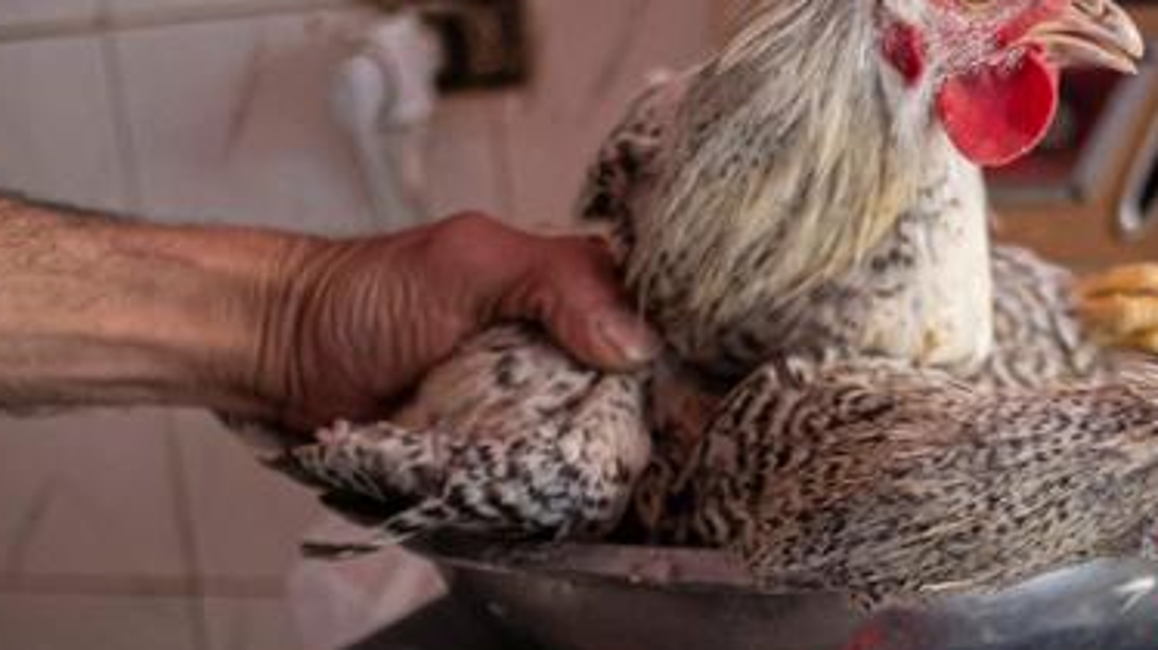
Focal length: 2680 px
Operator: Given 200 cm, is the stainless steel bowl located at column 800, row 632 nearer the camera than that?
Robot: yes
Operator: Find which of the point at column 109, row 642 and the speckled chicken located at column 865, row 295 lies farther from the camera. Tell me briefly.
Robot: Looks like the point at column 109, row 642.
Operator: Which is more close to camera, the point at column 94, row 574 or the point at column 868, row 502? Tell me briefly.
Robot: The point at column 868, row 502, by the look of it.
Operator: how far apart the stainless steel bowl located at column 800, row 632 and the speckled chicken located at column 865, row 295
Tell me briefly.
Robot: That's roughly 11.3 cm.
Operator: Guess how far the point at column 168, row 162 is from the lens. Tell me briefly.
Robot: The point at column 168, row 162 sits about 132.3 cm away.
